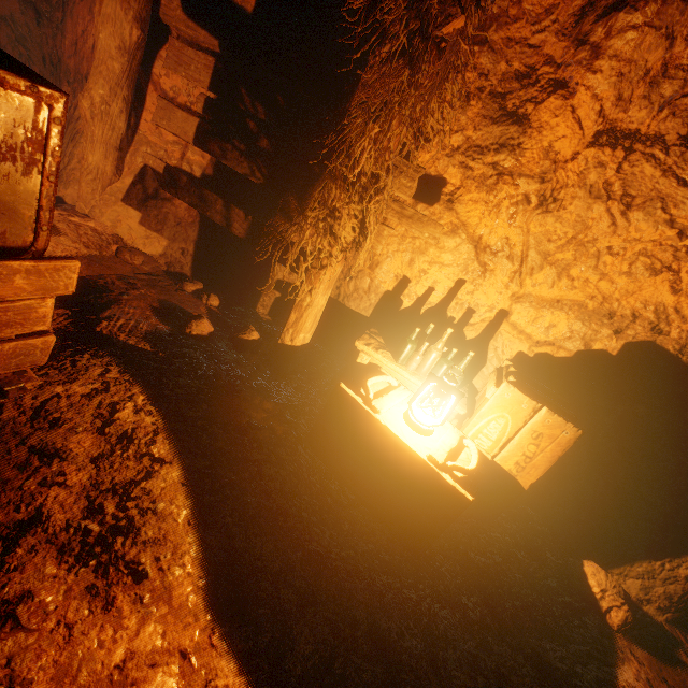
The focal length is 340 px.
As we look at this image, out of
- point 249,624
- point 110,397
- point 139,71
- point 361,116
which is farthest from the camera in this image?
point 139,71

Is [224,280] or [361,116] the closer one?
[361,116]

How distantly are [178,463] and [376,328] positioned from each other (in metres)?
2.11

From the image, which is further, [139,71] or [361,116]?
[139,71]

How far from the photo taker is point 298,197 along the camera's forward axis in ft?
8.79

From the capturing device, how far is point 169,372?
2410 mm

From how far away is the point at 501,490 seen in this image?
8.60 ft

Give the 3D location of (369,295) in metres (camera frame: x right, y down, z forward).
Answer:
(0.26, -0.51, 3.56)

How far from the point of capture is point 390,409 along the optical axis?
2420 mm

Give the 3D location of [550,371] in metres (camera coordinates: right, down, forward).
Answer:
(1.86, 0.25, 3.09)

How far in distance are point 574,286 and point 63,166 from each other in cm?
540

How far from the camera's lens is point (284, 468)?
227cm

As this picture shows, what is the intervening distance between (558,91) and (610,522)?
10.7 ft

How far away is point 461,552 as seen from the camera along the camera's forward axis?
96.7 inches

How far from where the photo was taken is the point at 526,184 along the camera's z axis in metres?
2.55

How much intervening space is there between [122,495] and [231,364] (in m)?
1.36

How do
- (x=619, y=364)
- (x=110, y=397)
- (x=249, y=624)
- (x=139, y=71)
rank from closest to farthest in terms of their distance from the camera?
(x=249, y=624)
(x=110, y=397)
(x=619, y=364)
(x=139, y=71)

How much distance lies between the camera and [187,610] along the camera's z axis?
149 centimetres

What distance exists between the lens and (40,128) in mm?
1333

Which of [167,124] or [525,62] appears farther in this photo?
[167,124]

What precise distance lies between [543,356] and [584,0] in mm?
2469

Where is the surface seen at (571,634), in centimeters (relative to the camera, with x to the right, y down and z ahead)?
(147, 188, 222)

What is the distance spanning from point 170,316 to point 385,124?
2374 mm
